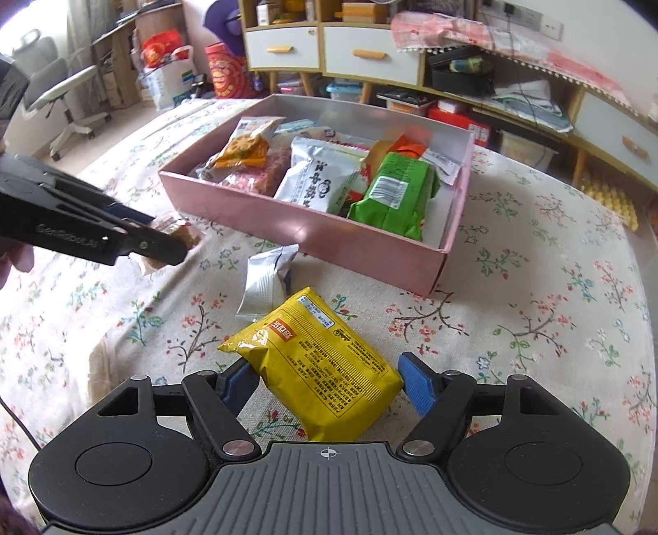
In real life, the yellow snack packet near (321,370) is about 2.5 in long.
